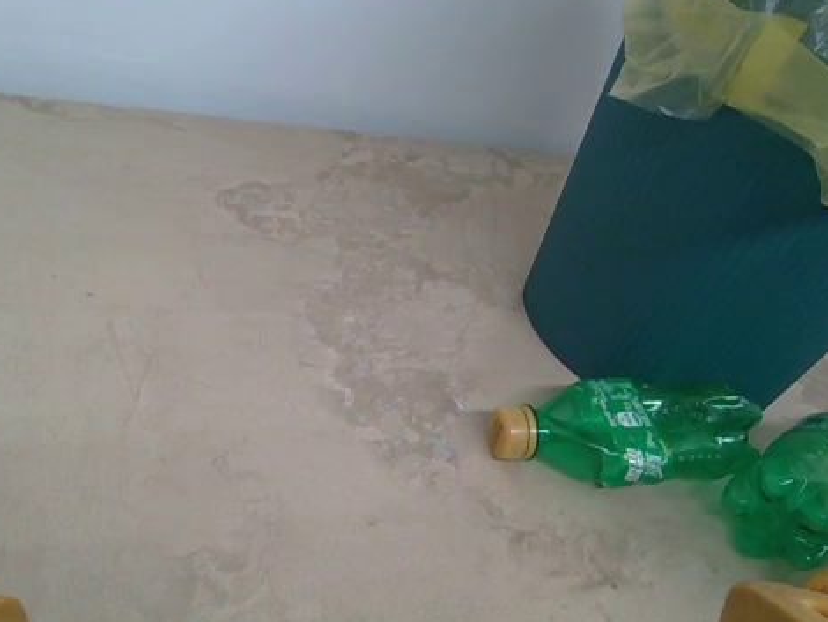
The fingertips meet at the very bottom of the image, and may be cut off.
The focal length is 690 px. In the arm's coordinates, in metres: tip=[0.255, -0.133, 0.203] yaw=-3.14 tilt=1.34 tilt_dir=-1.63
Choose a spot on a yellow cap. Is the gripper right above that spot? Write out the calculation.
Yellow cap: pixel (513, 430)
Where the gripper would land: below the image
Gap right in the image: about 0.126 m
Gap up in the image: about 0.221 m
Image right, in the arm's axes = (cos(yaw), sin(yaw)) = (cos(-3.14), sin(-3.14)) = (-1.000, -0.002)
Image up, in the arm's axes = (-sin(yaw), cos(yaw)) = (0.002, -1.000)
Move = gap right * image right + gap up * image up = 0.126 * (-1.000, -0.002) + 0.221 * (0.002, -1.000) = (-0.126, -0.221) m
Goal = tip + move = (0.255, -0.133) + (-0.126, -0.221) = (0.129, -0.354) m
Length of the move = sqrt((-0.126)^2 + (-0.221)^2) = 0.254 m
Lined up (within 0.02 m)? 0.254 >= 0.02, so no
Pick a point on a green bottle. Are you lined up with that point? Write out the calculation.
Green bottle: pixel (613, 434)
Where the gripper would land: below the image
Gap right in the image: about 0.182 m
Gap up in the image: about 0.222 m
Image right, in the arm's axes = (cos(yaw), sin(yaw)) = (cos(-3.14), sin(-3.14)) = (-1.000, -0.002)
Image up, in the arm's axes = (-sin(yaw), cos(yaw)) = (0.002, -1.000)
Move = gap right * image right + gap up * image up = 0.182 * (-1.000, -0.002) + 0.222 * (0.002, -1.000) = (-0.182, -0.222) m
Goal = tip + move = (0.255, -0.133) + (-0.182, -0.222) = (0.073, -0.355) m
Length of the move = sqrt((-0.182)^2 + (-0.222)^2) = 0.287 m
Lined up (within 0.02 m)? 0.287 >= 0.02, so no
